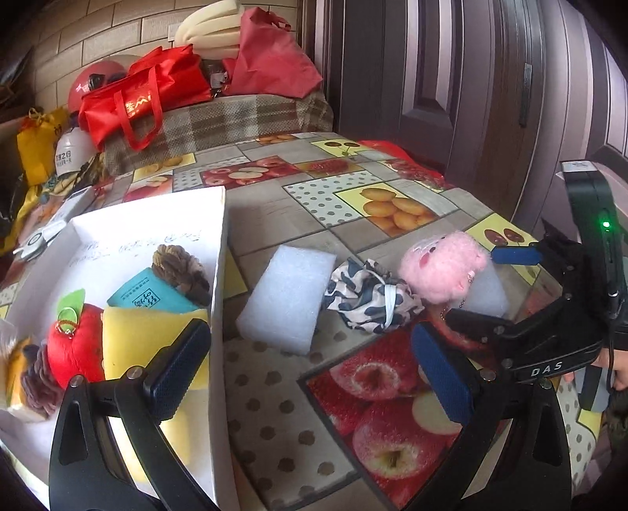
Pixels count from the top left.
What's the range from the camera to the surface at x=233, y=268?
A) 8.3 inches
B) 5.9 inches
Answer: A
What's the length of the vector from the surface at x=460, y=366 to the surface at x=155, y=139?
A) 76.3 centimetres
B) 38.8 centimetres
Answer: A
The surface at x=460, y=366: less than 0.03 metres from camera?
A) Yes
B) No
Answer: B
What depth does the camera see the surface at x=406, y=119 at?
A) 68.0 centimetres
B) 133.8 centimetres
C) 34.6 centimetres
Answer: A
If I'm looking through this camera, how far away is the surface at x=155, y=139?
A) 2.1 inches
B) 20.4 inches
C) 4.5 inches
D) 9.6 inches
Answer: B
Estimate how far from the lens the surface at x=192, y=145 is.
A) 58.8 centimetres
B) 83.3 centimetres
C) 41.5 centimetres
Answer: A
